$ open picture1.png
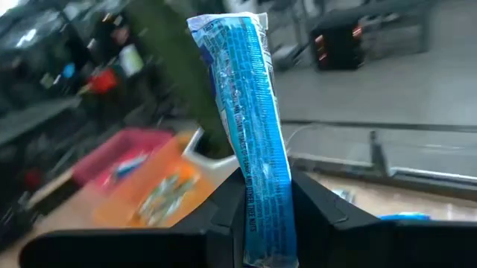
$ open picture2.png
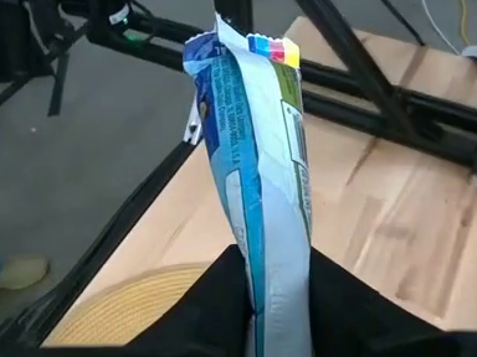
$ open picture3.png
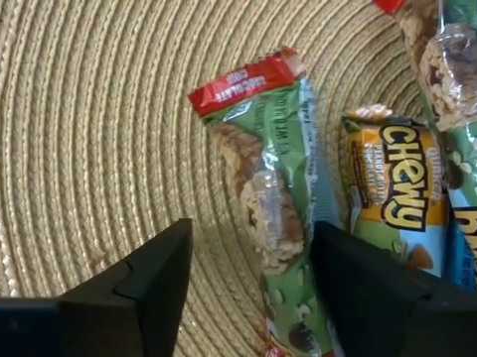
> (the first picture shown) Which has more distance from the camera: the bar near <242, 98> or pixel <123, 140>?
Given pixel <123, 140> and the bar near <242, 98>, the farther one from the lens is pixel <123, 140>.
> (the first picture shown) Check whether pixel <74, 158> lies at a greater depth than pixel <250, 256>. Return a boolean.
True
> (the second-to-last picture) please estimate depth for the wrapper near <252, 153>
The depth of the wrapper near <252, 153> is 10 cm.
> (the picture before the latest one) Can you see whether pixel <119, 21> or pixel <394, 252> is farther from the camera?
Of pixel <119, 21> and pixel <394, 252>, the camera is farther from pixel <119, 21>.
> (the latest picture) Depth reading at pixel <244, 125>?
Pixel <244, 125> appears at a camera distance of 9 cm.
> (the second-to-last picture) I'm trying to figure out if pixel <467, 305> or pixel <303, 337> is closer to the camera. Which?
When pixel <467, 305> and pixel <303, 337> are compared by distance to the camera, the closer is pixel <303, 337>.
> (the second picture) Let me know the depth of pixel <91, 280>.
The range from the camera to pixel <91, 280> is 42 cm.
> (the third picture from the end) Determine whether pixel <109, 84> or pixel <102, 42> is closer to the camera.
When pixel <109, 84> and pixel <102, 42> are compared by distance to the camera, the closer is pixel <109, 84>.
